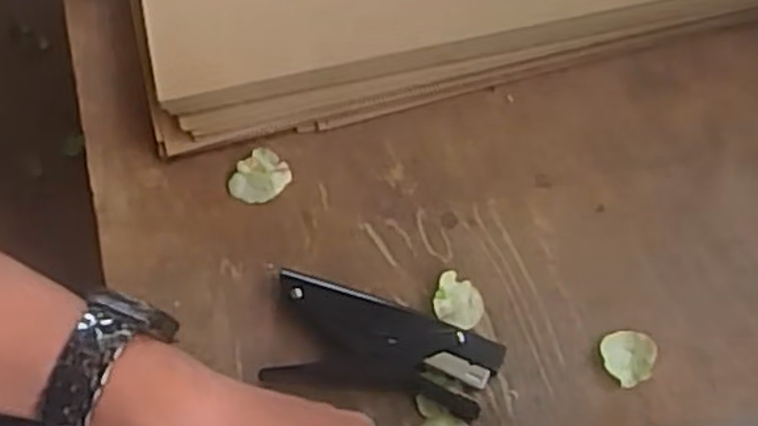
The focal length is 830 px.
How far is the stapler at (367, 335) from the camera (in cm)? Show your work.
Opposite edges: (281, 306), (505, 349)
True span ≈ 15.0 cm
Span in the image = √((505 - 281)² + (349 - 306)²) = 228 px
Distance from the camera = focal length × true span / span in the image = 830 × 15.0 / 228 = 54.6 cm
